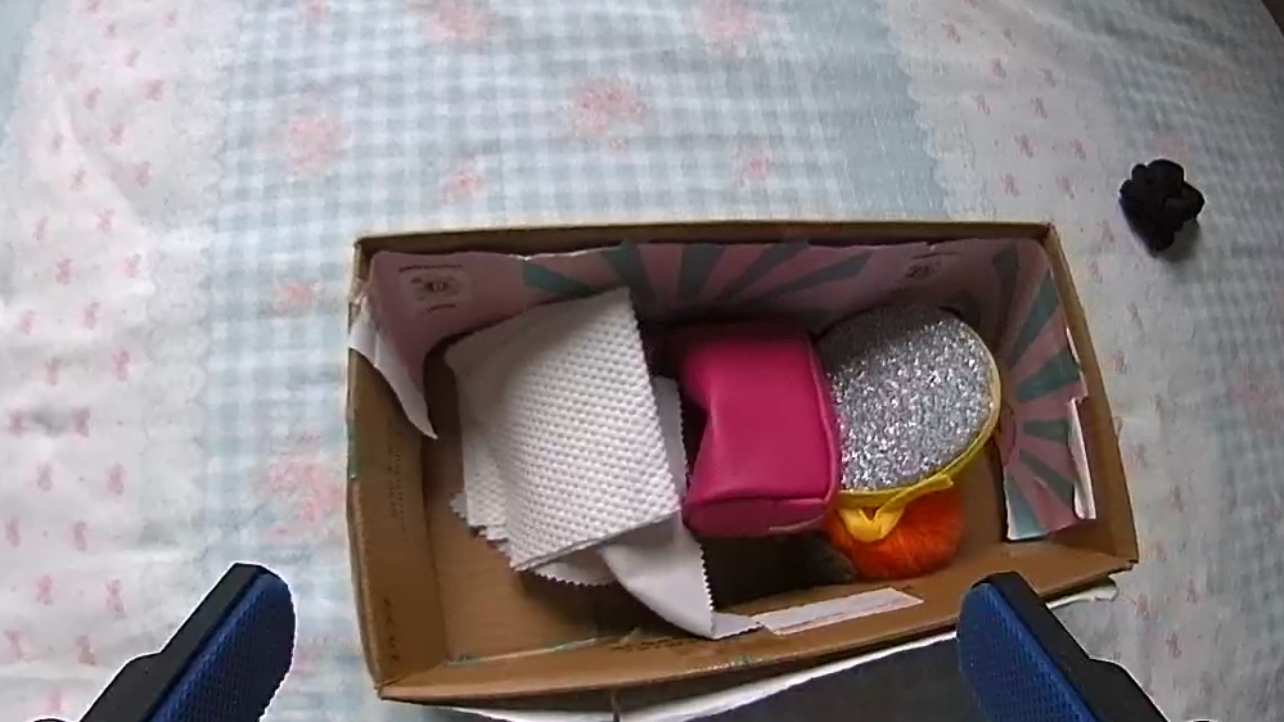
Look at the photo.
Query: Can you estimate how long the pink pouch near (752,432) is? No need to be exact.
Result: 0.10 m.
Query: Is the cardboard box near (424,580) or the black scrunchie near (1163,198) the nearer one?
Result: The cardboard box.
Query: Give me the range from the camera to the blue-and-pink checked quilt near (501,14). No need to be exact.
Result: 0.45 m.
